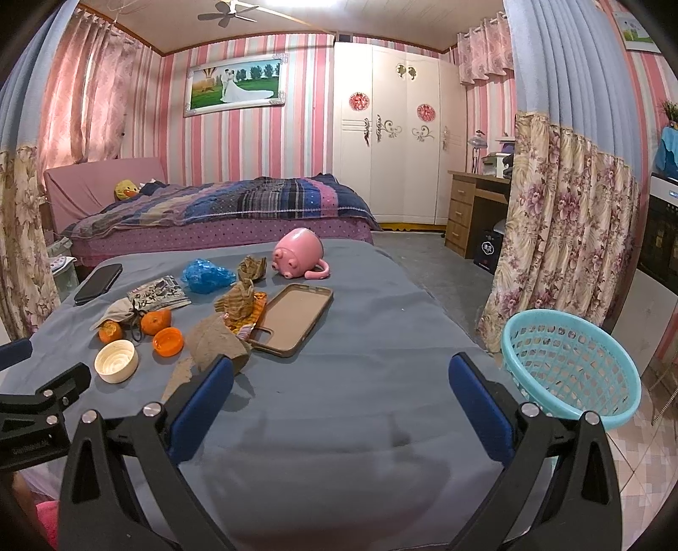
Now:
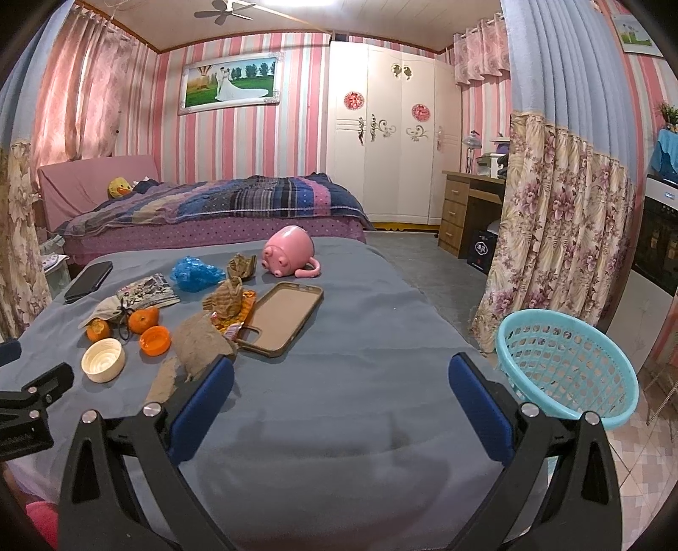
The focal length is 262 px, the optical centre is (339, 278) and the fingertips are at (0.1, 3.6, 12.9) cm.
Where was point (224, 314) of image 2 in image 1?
[236, 316]
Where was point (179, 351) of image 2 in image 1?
[194, 352]
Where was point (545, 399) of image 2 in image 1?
[550, 398]
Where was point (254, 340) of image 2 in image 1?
[267, 341]
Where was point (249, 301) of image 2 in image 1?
[260, 303]
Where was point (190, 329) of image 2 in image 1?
[204, 331]
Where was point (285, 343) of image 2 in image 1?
[296, 344]
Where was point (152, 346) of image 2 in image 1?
[165, 347]
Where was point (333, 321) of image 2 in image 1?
[343, 322]
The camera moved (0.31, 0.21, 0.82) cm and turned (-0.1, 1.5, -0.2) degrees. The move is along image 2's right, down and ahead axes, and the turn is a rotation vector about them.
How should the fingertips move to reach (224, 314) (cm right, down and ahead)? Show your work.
Match in image 1: (236, 316)
Lens distortion: small
Without the rotation = (236, 316) rotated by (0.1, -1.5, 0.2) degrees = (228, 316)
Disparity in x = 228 - 224 = 4 px, too small to triangulate
Estimated depth ≈ 29.6 cm
Right of the camera ≈ -14.0 cm
Down from the camera ≈ 4.5 cm
From the fingertips = (right, down, depth) - fingertips = (-14.0, 4.5, 29.6) - (0.1, 3.6, 12.9) = (-14.1, 0.9, 16.7) cm
Between the fingers? no
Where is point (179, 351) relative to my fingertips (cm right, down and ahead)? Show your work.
Match in image 1: (194, 352)
Lens distortion: too large to triangulate
Estimated depth ≈ 20.3 cm
Right of the camera ≈ -14.9 cm
Down from the camera ≈ 6.8 cm
From the fingertips = (right, down, depth) - fingertips = (-14.9, 6.8, 20.3) - (0.1, 3.6, 12.9) = (-15.0, 3.2, 7.4) cm
Between the fingers? no
